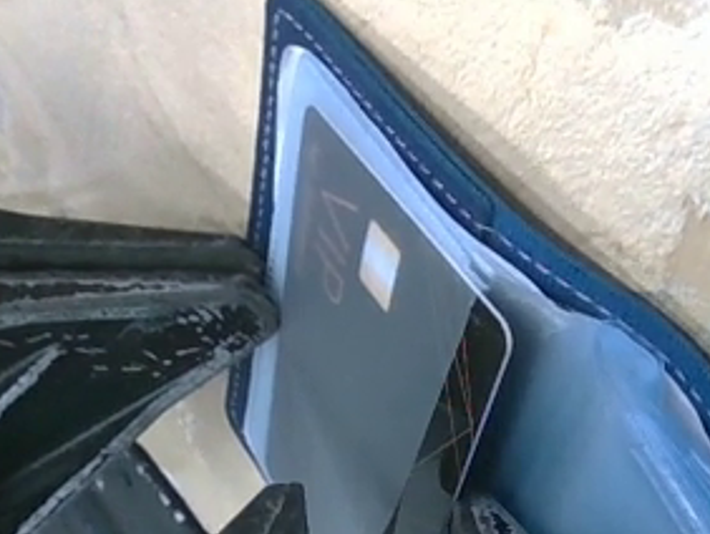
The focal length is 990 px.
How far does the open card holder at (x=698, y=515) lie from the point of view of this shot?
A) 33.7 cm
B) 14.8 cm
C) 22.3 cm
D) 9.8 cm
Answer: D
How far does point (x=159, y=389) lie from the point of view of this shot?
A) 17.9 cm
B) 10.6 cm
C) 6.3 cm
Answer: A
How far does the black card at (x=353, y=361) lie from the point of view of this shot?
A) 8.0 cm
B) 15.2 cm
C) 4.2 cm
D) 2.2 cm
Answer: B
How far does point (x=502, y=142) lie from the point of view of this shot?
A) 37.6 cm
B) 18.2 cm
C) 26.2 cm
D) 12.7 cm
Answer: D
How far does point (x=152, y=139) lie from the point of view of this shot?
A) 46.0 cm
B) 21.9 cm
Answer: B
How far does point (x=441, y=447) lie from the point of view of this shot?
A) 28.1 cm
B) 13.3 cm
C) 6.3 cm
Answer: B
